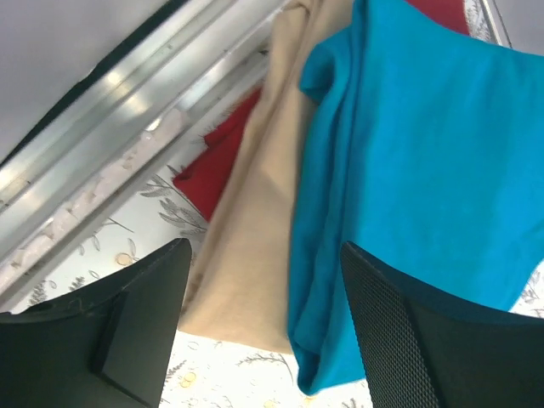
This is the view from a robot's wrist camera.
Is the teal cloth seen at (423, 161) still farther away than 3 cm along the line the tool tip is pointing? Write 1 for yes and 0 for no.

1

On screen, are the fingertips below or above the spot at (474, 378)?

above

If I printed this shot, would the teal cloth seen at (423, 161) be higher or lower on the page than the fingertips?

higher

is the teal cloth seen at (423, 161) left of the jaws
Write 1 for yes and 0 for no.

0

